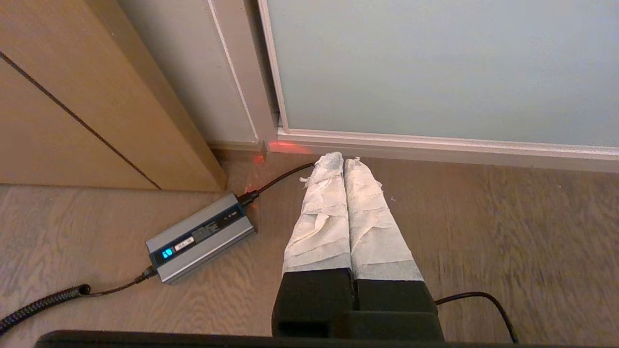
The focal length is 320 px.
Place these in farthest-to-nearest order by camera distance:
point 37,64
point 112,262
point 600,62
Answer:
point 112,262 > point 600,62 > point 37,64

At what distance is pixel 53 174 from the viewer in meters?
0.697

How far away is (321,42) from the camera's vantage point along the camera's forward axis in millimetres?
499

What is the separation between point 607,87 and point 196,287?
87.7 centimetres

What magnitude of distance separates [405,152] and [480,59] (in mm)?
297

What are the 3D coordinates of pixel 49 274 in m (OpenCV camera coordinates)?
(-0.594, 0.220, 0.707)

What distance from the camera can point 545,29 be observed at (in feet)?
1.470

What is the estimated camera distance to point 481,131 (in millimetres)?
694

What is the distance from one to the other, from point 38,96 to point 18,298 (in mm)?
529

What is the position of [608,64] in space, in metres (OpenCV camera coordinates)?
(0.481, -0.184, 0.498)

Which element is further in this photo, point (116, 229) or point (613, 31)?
point (116, 229)

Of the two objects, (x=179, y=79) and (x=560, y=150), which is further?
(x=560, y=150)

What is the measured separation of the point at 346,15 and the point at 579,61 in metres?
0.384

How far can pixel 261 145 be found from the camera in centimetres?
75.9

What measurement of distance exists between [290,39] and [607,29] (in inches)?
18.00

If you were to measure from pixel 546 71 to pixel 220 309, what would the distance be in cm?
75.7

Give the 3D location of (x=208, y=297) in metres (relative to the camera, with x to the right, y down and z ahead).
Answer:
(-0.217, 0.256, 0.669)

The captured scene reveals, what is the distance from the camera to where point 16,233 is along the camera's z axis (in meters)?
0.753

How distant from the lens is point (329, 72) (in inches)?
22.03

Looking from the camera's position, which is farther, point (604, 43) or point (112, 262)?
point (112, 262)

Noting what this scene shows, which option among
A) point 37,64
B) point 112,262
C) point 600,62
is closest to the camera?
point 37,64

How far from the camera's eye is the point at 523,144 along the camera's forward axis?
2.361ft

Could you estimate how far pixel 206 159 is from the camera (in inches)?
24.54
